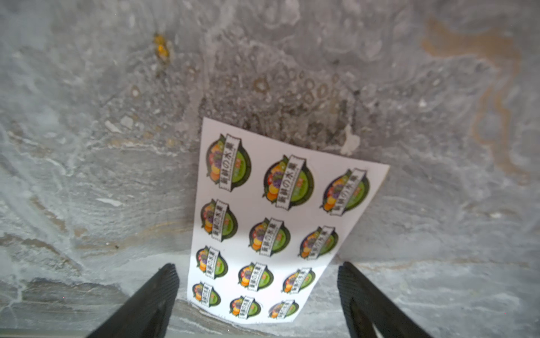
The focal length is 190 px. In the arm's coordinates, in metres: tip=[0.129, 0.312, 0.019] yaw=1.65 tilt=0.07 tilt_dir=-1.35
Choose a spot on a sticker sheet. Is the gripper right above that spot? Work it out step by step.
Sticker sheet: pixel (283, 198)
Where the gripper would land: (261, 261)
Offset right in the image ~ 0.010 m
Offset up in the image ~ 0.038 m
Image right, in the arm's axes = (cos(yaw), sin(yaw)) = (cos(1.65), sin(1.65)) = (-0.079, 0.997)
Image up, in the arm's axes = (-sin(yaw), cos(yaw)) = (-0.997, -0.079)
Move = offset right * image right + offset up * image up = 0.010 * (-0.079, 0.997) + 0.038 * (-0.997, -0.079) = (-0.039, 0.007) m
Goal = tip + move = (0.129, 0.312) + (-0.039, 0.007) = (0.090, 0.319) m
Distance to move = sqrt((-0.039)**2 + 0.007**2) = 0.040 m
Lined up (within 0.02 m)? 0.040 >= 0.02, so no
